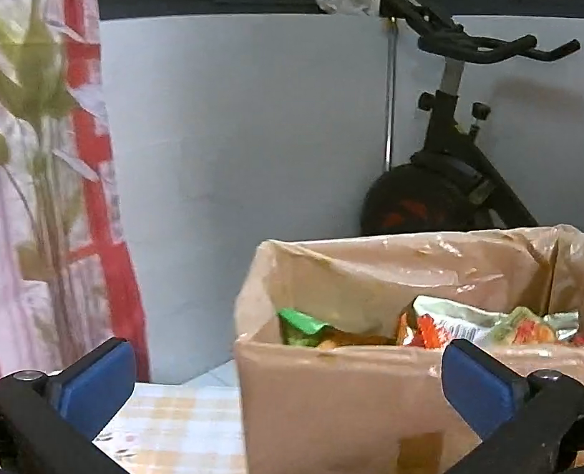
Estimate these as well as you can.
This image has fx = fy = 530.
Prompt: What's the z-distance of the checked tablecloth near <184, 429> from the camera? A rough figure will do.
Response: about 55 cm

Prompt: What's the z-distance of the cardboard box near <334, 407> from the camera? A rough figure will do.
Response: about 30 cm

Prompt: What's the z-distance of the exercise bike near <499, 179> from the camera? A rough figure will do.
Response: about 133 cm

